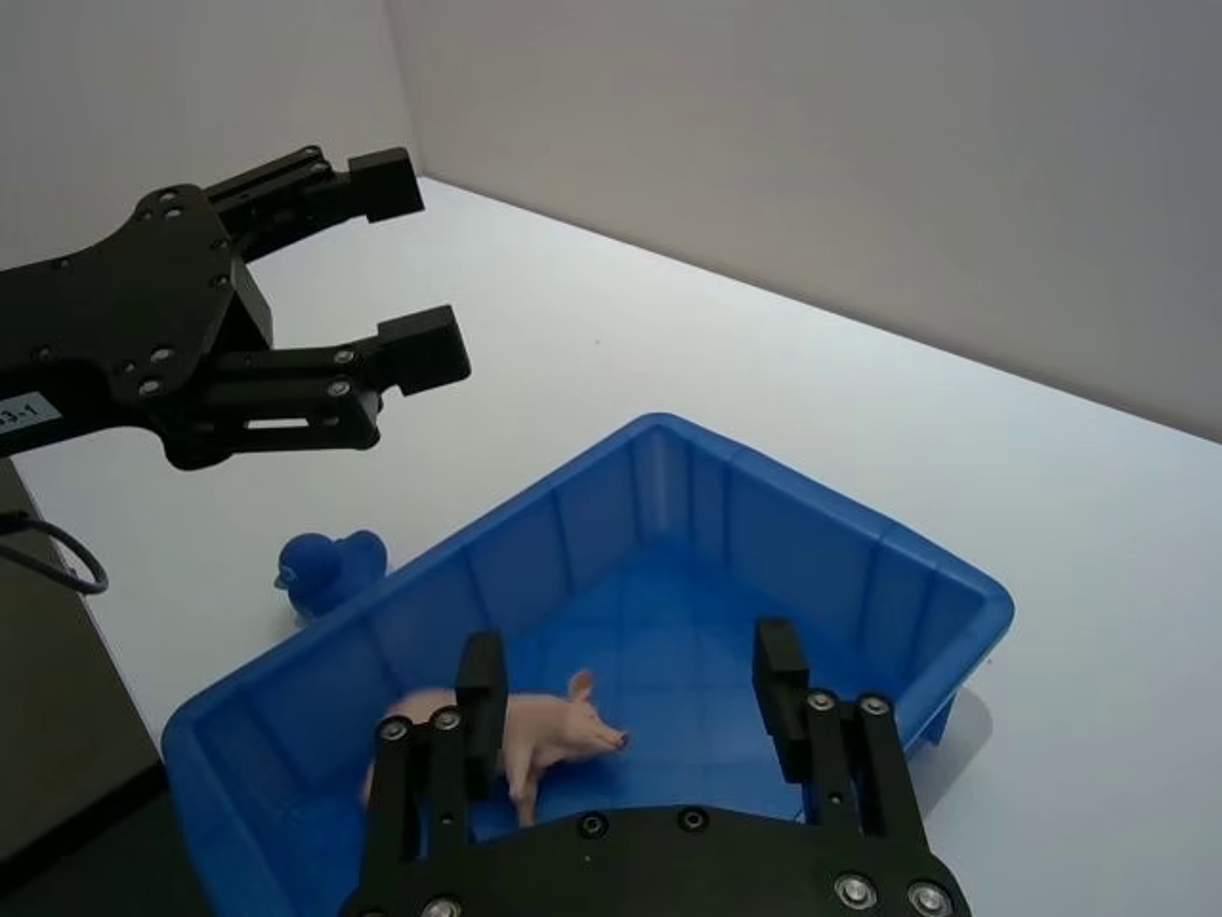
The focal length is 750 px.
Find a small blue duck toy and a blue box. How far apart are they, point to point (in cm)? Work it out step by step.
Small blue duck toy: pixel (329, 566), depth ~ 34.9 cm
Blue box: pixel (841, 518), depth ~ 29.6 cm
Gap across the image ~ 22.3 cm
Depth gap = 34.9 - 29.6 = 5.3 cm
Straight-line distance = sqrt(gap across the image**2 + depth gap**2) = sqrt(22.3**2 + 5.3**2) = 22.9 cm
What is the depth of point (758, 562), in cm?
34.6
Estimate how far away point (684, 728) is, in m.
0.306
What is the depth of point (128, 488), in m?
0.466
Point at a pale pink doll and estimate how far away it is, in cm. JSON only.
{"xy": [543, 723], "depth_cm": 27.7}
